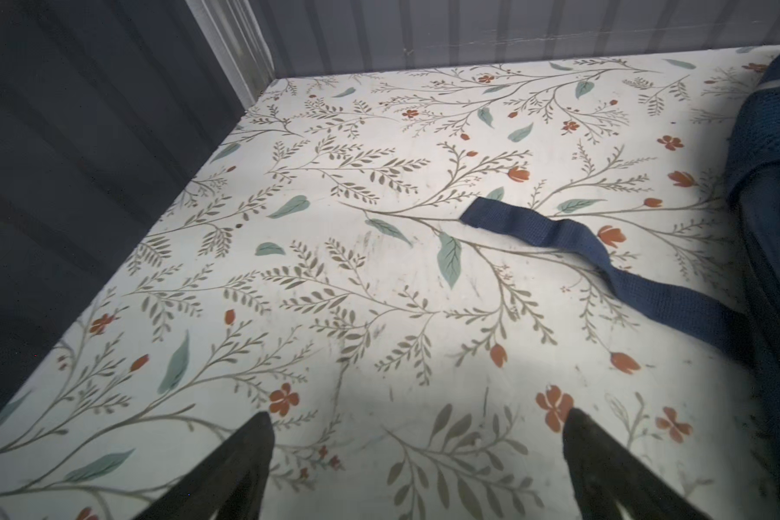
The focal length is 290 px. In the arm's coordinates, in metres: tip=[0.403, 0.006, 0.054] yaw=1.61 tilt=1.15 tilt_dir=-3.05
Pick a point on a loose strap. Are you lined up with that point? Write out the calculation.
Loose strap: at (562, 234)
Where the gripper would land if it went straight down: (424, 449)
Error right in the picture ≈ 0.082 m
Error up in the picture ≈ 0.092 m
Picture right, in the arm's axes = (cos(yaw), sin(yaw)) = (cos(1.61), sin(1.61)) = (-0.039, 0.999)
Picture up, in the arm's axes = (-sin(yaw), cos(yaw)) = (-0.999, -0.039)
Move = error right × picture right + error up × picture up = 0.082 × (-0.039, 0.999) + 0.092 × (-0.999, -0.039) = (-0.095, 0.078) m
New position = tip + move = (0.403, 0.006) + (-0.095, 0.078) = (0.308, 0.084) m
Length of the move = √((-0.095)² + 0.078²) = 0.123 m
Lined up (within 0.02 m)? 0.123 ≥ 0.02, so no
